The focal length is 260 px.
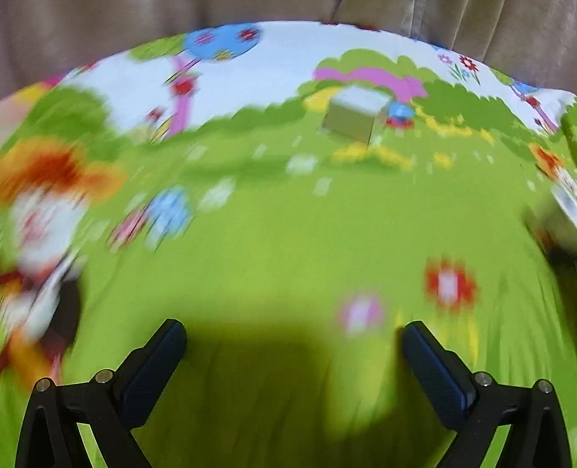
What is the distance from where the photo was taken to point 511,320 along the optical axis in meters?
0.104

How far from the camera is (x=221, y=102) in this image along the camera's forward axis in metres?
0.237

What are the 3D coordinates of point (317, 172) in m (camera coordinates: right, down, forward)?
(0.020, -0.042, 0.173)

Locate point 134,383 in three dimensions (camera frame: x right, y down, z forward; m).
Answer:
(-0.050, 0.048, 0.063)

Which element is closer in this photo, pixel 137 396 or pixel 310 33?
pixel 137 396

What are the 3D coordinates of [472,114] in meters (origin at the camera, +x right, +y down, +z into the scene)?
(0.245, -0.165, 0.256)

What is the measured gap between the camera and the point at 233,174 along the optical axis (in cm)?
17.3

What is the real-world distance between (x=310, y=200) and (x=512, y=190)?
0.194m

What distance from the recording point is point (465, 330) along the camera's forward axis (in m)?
0.105

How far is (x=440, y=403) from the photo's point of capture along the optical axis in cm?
6.3

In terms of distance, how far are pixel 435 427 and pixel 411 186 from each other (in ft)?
0.498

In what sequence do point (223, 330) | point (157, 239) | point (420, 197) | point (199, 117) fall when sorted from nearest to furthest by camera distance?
point (223, 330) → point (157, 239) → point (420, 197) → point (199, 117)

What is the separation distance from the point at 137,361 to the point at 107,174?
0.172 metres

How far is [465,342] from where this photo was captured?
0.332ft

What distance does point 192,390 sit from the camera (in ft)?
0.304

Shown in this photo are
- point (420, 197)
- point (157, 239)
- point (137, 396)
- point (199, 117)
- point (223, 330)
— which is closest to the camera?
point (137, 396)

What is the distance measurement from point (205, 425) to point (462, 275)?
153 millimetres

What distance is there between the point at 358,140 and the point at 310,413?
189 mm

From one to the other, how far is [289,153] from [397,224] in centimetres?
9.3

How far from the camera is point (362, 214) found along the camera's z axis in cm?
15.0

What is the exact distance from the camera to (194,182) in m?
0.167

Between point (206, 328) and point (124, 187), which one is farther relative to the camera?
point (124, 187)

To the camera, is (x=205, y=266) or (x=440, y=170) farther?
(x=440, y=170)
